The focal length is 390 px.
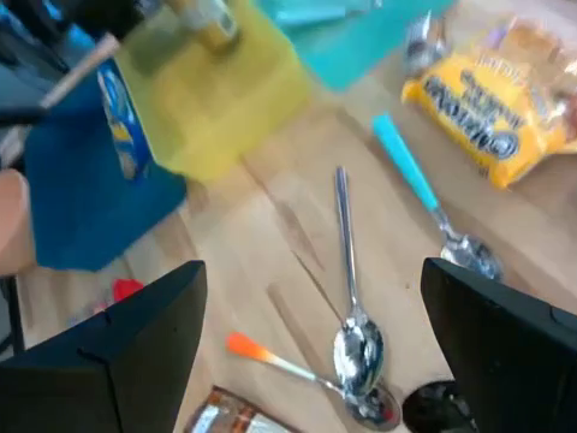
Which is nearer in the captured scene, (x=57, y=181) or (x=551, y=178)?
(x=551, y=178)

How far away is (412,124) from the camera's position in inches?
14.58

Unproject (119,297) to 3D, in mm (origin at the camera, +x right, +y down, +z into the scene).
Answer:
(-171, 82, 393)

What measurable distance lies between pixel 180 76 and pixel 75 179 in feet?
0.737

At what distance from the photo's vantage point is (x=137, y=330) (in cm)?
6.7

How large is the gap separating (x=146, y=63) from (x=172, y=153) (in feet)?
0.662

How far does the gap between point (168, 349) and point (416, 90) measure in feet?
1.066

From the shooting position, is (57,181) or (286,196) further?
(57,181)

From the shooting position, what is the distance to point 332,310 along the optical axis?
34.0 cm

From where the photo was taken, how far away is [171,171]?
1.369ft

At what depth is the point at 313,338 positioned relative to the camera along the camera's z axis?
33.9 cm

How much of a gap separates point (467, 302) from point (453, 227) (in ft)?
0.815

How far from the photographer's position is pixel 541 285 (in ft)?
0.918

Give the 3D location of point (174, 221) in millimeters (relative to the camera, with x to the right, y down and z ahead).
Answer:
(-134, 6, 462)

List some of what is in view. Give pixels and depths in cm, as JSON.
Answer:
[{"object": "metal spoon", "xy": [354, 302], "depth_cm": 33.1}]

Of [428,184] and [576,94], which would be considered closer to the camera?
[576,94]

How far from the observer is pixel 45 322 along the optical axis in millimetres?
499

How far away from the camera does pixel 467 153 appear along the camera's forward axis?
338 mm
